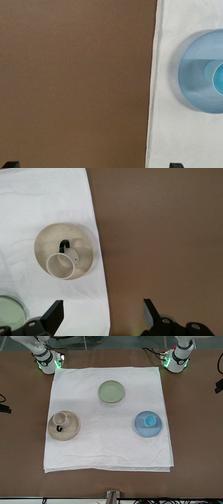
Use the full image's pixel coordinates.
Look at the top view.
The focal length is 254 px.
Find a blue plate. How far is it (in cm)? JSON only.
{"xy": [193, 78], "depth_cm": 59.6}
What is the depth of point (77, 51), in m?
0.59
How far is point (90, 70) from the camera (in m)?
0.60
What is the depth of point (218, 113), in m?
0.62
